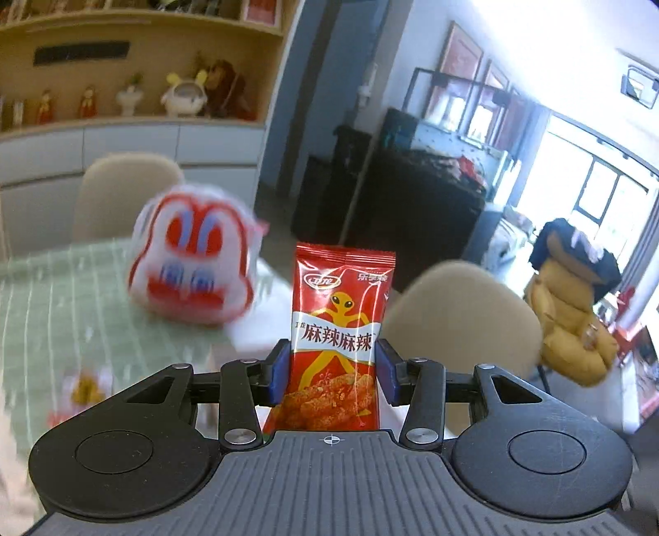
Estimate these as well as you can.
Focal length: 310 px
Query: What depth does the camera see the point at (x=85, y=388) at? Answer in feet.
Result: 0.9 ft
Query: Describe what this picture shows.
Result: A black and grey gripper holds a red snack packet in a bright room, with a green checked tablecloth, pale chairs, shelves of figurines and a yellow armchair behind it.
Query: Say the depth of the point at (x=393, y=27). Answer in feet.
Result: 5.9 ft
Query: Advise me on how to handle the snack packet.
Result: Grip it gently by its sides so that the packaging doesn't burst and the contents aren't crushed.
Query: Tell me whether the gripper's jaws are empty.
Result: No, they are not.
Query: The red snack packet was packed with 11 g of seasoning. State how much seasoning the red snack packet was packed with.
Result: 11 g
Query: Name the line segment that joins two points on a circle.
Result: A line segment joining two points on a circle is called a chord.
